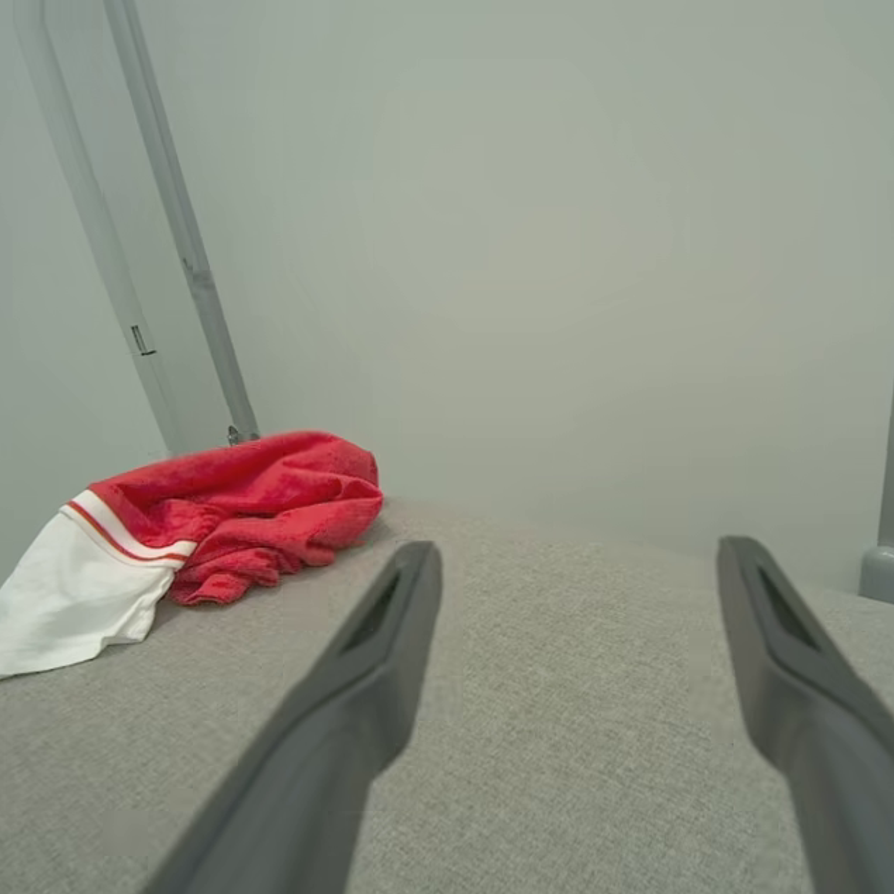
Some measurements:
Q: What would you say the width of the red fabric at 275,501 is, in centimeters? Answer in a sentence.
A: The physical width of the red fabric at 275,501 comes out to 13.8 centimeters.
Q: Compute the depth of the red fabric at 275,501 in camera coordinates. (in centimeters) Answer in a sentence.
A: The z-distance from the camera to the red fabric at 275,501 is 43.5 centimeters.
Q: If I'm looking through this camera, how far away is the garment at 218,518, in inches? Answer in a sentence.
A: The garment at 218,518 lies at roughly 16.6 inches from the camera.
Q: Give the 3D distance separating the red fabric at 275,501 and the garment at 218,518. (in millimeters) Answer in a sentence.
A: Measured in 3D, the distance from the red fabric at 275,501 to the garment at 218,518 is 34 millimeters.
